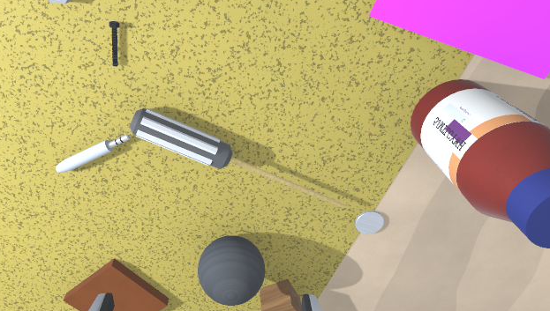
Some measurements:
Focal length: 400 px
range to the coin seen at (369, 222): 10.9 inches
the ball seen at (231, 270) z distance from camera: 9.4 inches
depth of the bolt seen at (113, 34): 7.8 inches
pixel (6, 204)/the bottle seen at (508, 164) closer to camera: the bottle seen at (508, 164)
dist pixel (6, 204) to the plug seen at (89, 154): 3.1 inches
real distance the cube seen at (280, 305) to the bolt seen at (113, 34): 8.2 inches
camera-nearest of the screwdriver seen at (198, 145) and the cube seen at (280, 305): the screwdriver
